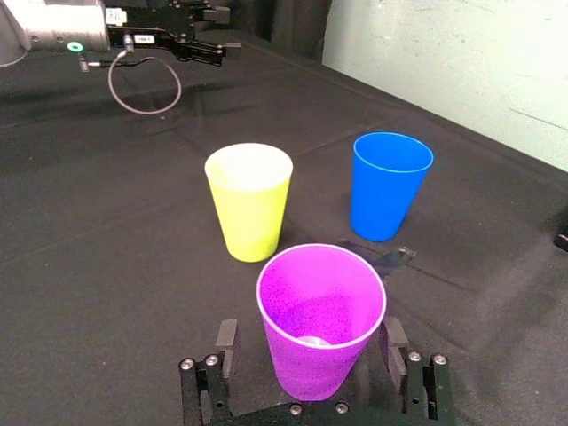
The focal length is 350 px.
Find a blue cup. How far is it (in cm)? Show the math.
Position in the image: (391, 161)
Edges: (353, 229), (402, 135)
Apparent span = √((402 − 353)² + (229 − 135)²) = 106 px
Actual span ≈ 9.4 cm
Distance = focal length × actual span / apparent span = 350 × 9.4 / 106 = 31.0 cm
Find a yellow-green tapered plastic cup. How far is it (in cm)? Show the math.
Position in the image: (249, 175)
Edges: (216, 211), (288, 191)
Apparent span = √((288 − 216)² + (211 − 191)²) = 75 px
Actual span ≈ 5.6 cm
Distance = focal length × actual span / apparent span = 350 × 5.6 / 75 = 26.1 cm
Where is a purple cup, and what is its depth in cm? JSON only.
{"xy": [320, 296], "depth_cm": 21.7}
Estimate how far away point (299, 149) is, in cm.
43.9
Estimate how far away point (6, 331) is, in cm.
23.7
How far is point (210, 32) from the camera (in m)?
0.85
